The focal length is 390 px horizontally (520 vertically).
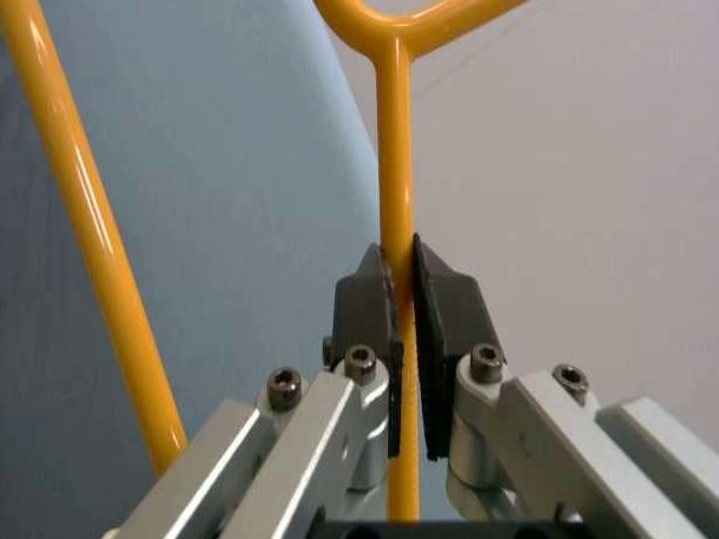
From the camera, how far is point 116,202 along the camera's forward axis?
1.774 feet

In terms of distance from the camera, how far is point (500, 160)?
0.63m

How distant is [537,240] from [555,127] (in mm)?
141

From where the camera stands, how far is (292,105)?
0.51 m

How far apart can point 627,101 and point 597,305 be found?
0.25m

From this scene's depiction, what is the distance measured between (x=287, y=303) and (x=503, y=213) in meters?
0.37

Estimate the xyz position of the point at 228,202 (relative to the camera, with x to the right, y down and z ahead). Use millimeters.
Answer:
(-178, -68, 524)

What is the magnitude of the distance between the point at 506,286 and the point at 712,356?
0.33m

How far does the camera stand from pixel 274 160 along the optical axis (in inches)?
20.28

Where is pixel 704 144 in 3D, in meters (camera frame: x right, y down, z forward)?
(0.549, -0.149, 0.602)

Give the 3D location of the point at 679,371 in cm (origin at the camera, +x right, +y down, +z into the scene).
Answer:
(50.4, 12.1, 59.2)

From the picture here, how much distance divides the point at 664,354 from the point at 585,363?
12.1 centimetres

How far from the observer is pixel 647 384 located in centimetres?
59.5

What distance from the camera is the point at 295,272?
0.51m

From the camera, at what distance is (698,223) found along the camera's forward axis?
600 millimetres

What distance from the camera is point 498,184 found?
2.074 ft

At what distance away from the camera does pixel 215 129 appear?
1.724 feet

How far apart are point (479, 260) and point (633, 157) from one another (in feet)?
0.90
